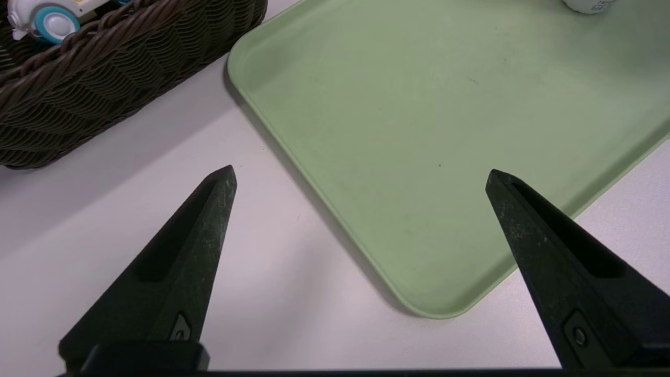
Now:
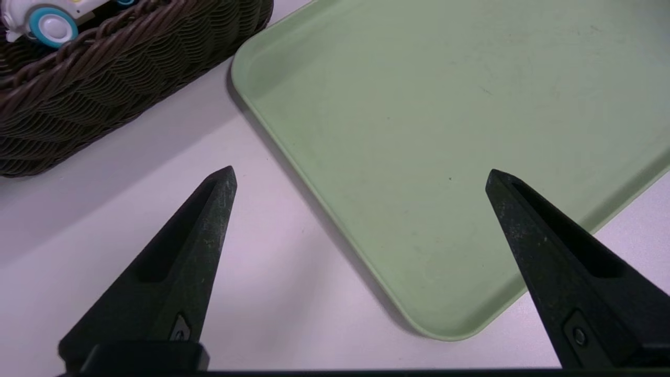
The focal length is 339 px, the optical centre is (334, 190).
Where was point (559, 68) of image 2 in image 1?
[546, 58]
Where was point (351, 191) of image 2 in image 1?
[345, 179]
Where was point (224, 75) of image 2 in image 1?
[221, 69]
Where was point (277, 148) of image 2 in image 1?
[272, 139]
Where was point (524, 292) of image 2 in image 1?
[513, 274]
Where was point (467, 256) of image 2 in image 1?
[458, 239]
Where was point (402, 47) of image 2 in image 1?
[393, 40]
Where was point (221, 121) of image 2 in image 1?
[218, 114]
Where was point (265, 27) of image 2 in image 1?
[259, 23]
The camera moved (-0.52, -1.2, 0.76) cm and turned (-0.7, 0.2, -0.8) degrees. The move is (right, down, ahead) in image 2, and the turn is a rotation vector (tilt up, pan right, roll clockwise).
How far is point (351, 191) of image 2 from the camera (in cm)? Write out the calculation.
In image 1: (345, 179)
Lens distortion: small
With the camera's turn undone = (345, 179) rotated by (0.7, -0.2, 0.8) degrees = (344, 175)
Disparity in y = 175 - 191 = -16 px
Pixels from centre = 175 - 190 = -15 px
Depth = (focal length * move down - pixels from centre * move ahead) / disparity = (339 * (-1.2) - (-15) * 0.76) / (-16) = (-406.8 - (-11.4)) / (-16) = -395.4 / (-16) = 24.7 cm
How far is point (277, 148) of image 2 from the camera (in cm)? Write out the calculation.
In image 1: (272, 139)
Lens distortion: small
With the camera's turn undone = (272, 139) rotated by (0.7, -0.2, 0.8) degrees = (271, 134)
Disparity in y = 134 - 148 = -14 px
Pixels from centre = 134 - 190 = -56 px
Depth = (focal length * move down - pixels from centre * move ahead) / disparity = (339 * (-1.2) - (-56) * 0.76) / (-14) = (-406.8 - (-42.56)) / (-14) = -364.24 / (-14) = 26.0 cm
